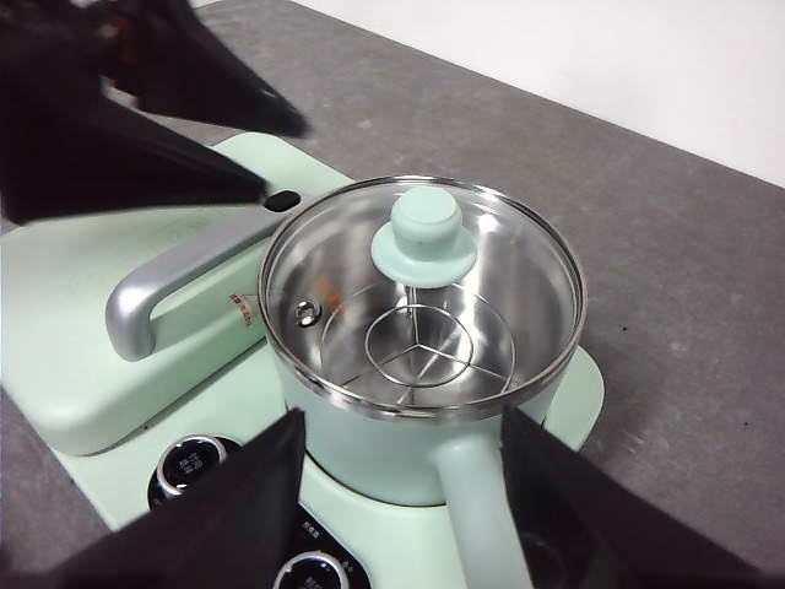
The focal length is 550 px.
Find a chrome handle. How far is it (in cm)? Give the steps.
Position in the image: (184, 260)
Opposite edges: (111, 341), (241, 212)
Size in pixels = √((241 − 111)² + (341 − 212)²) = 183 px
Actual size ≈ 9.8 cm
Depth = focal length × actual size ÷ size in pixels = 550 × 9.8 ÷ 183 = 29.5 cm
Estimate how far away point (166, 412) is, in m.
0.312
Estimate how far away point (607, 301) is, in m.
0.463
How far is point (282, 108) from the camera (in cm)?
23.7
